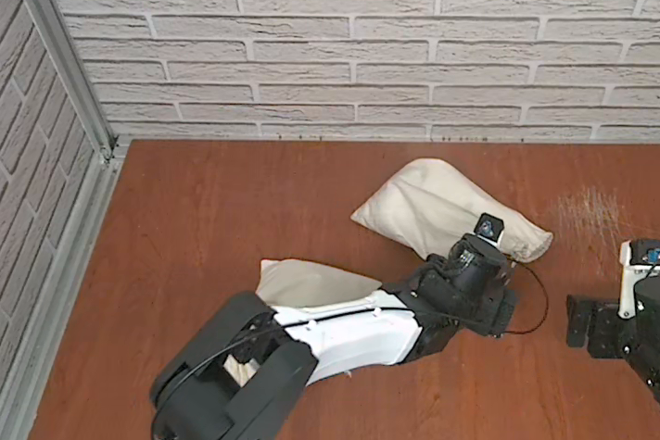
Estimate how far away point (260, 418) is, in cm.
50.3
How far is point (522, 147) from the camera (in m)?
1.238
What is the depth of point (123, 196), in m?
1.156
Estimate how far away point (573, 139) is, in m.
1.262
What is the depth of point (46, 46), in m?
1.065
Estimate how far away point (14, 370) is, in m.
0.994
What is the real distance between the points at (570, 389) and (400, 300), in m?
0.372
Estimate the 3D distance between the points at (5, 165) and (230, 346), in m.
0.621
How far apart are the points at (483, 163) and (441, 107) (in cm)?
12.5
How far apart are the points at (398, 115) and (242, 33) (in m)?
0.308
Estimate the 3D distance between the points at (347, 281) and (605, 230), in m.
0.447
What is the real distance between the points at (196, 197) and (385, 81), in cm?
38.1
